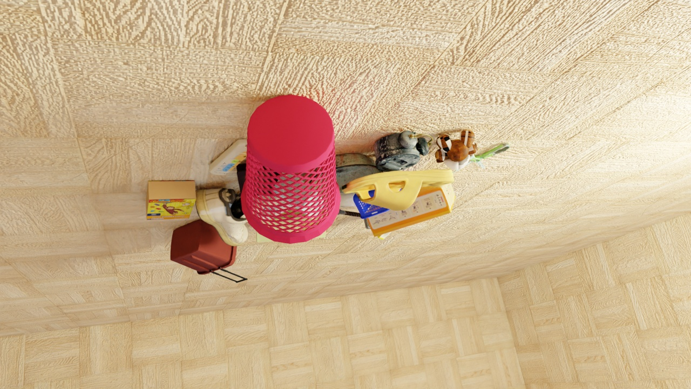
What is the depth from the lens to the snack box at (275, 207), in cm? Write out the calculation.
Opposite edges: (254, 202), (292, 206)
True size across the view ~ 9.2 cm
Apparent size = sqrt((292 - 254)**2 + (206 - 202)**2) = 38 px
Focal length ~ 500 px
Depth = focal length * true size / apparent size = 500 * 9.2 / 38 = 121.1 cm
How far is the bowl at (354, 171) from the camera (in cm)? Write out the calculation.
Opposite edges: (336, 182), (375, 163)
True size across the view ~ 9.1 cm
Apparent size = sqrt((375 - 336)**2 + (182 - 163)**2) = 43 px
Depth = focal length * true size / apparent size = 500 * 9.1 / 43 = 105.8 cm
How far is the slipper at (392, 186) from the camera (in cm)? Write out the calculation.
Opposite edges: (345, 188), (452, 183)
True size across the view ~ 22.1 cm
Apparent size = sqrt((452 - 345)**2 + (188 - 183)**2) = 107 px
Depth = focal length * true size / apparent size = 500 * 22.1 / 107 = 103.3 cm
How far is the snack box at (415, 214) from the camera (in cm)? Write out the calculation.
Opposite edges: (367, 223), (454, 193)
True size across the view ~ 22.5 cm
Apparent size = sqrt((454 - 367)**2 + (223 - 193)**2) = 92 px
Depth = focal length * true size / apparent size = 500 * 22.5 / 92 = 122.3 cm
